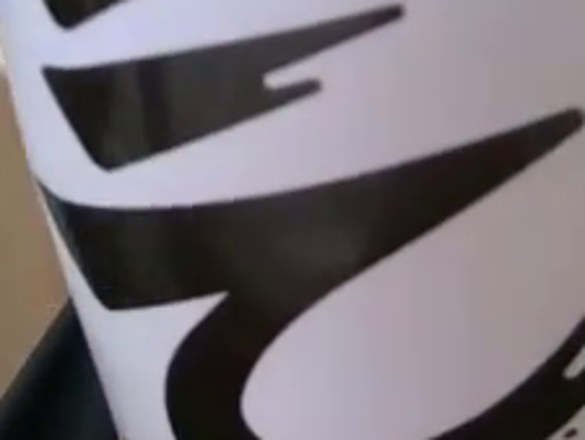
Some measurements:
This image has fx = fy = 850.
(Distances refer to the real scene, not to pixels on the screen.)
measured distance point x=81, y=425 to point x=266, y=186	4.4 centimetres
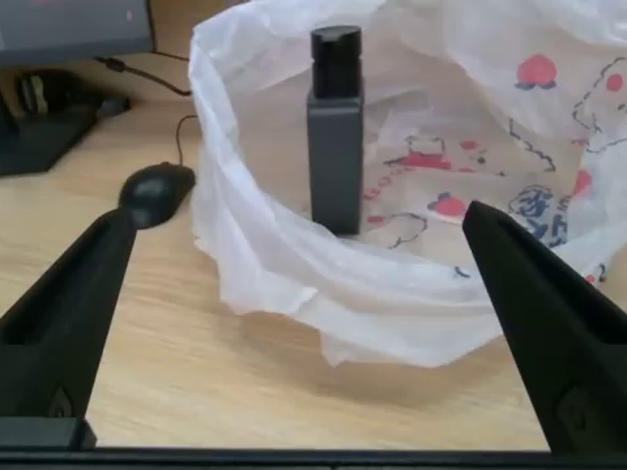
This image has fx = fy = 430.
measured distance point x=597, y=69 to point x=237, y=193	27.5 centimetres
